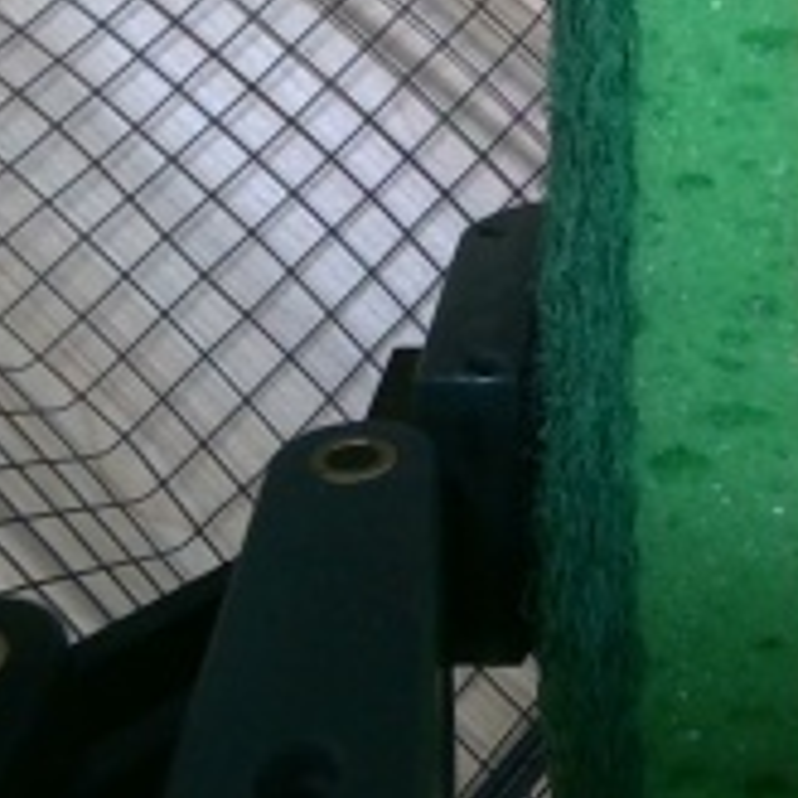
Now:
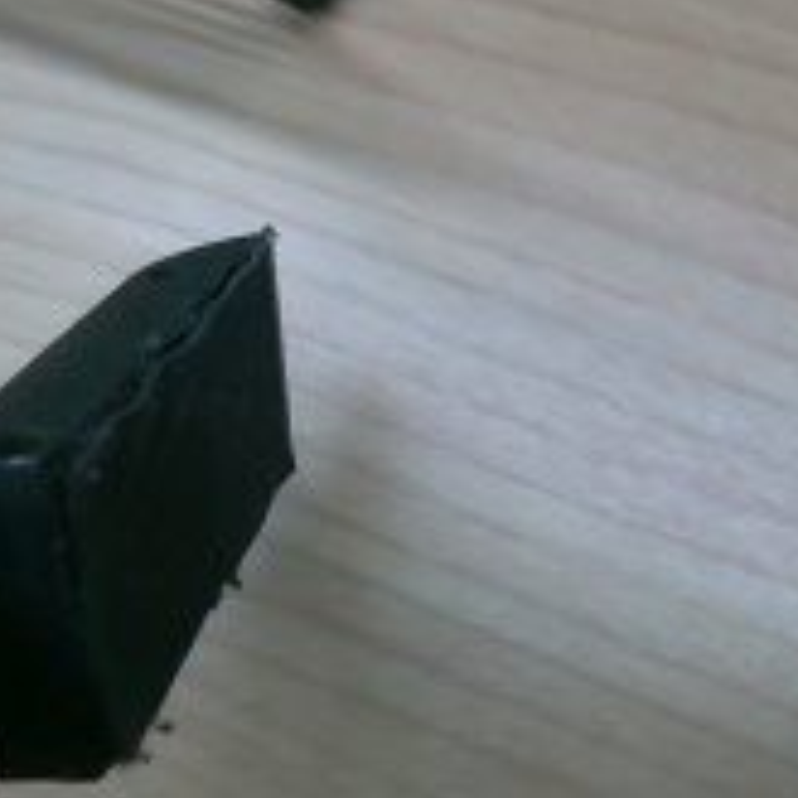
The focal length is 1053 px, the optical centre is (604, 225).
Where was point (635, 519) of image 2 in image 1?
out of view
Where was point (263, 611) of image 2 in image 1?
out of view
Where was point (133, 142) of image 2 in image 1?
out of view
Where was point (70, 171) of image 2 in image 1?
out of view
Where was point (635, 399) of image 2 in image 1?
out of view
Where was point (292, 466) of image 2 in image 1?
out of view
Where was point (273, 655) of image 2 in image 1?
out of view
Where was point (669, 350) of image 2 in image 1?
out of view
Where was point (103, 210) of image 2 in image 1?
out of view
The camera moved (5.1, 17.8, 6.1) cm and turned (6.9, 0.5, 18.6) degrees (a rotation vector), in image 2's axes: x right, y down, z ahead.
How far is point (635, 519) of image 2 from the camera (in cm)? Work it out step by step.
In image 1: out of view, so can't triangulate
Depth by eye ≈ 10.5 cm
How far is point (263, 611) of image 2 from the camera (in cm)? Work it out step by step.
In image 1: out of view, so can't triangulate
Depth by eye ≈ 10.3 cm
